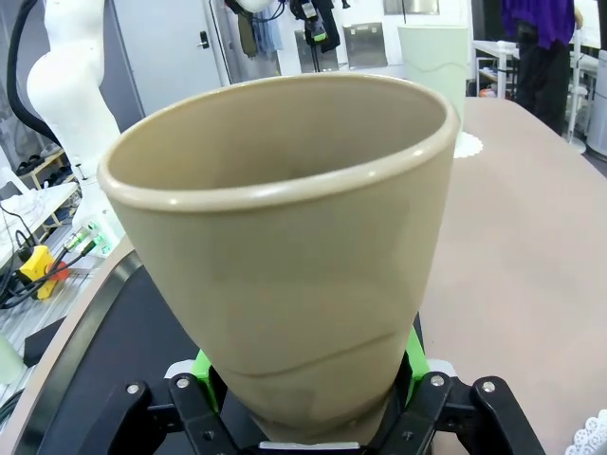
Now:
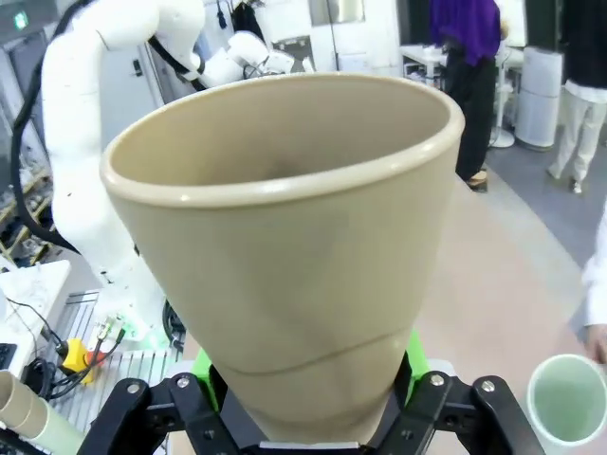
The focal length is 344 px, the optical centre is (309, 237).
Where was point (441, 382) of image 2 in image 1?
on the gripper
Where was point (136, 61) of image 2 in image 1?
[203, 32]
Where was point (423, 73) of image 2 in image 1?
[496, 66]
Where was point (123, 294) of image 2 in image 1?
[98, 197]
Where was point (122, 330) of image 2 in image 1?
[93, 242]
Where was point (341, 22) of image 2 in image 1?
[415, 12]
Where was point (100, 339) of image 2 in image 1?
[65, 248]
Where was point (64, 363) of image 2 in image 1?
[22, 268]
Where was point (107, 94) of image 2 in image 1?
[172, 63]
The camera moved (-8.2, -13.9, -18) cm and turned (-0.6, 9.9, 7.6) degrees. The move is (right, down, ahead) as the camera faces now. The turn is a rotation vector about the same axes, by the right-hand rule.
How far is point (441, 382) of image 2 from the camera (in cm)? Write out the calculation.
Same point in image 1: it moves with the camera, so can't triangulate
Estimated depth ≈ 9.2 cm
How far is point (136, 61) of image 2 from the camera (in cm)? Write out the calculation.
Same point in image 1: (203, 32)
Lens distortion: too large to triangulate
Estimated depth ≈ 302.8 cm
